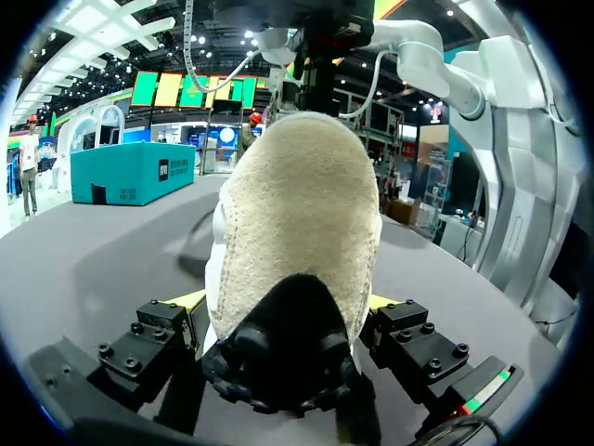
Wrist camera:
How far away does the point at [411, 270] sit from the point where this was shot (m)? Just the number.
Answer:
0.22
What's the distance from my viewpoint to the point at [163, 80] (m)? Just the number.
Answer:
3.66
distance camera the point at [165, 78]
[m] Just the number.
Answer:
3.66
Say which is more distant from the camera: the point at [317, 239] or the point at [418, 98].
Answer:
point at [418, 98]
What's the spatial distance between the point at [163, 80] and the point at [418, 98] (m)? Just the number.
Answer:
6.92
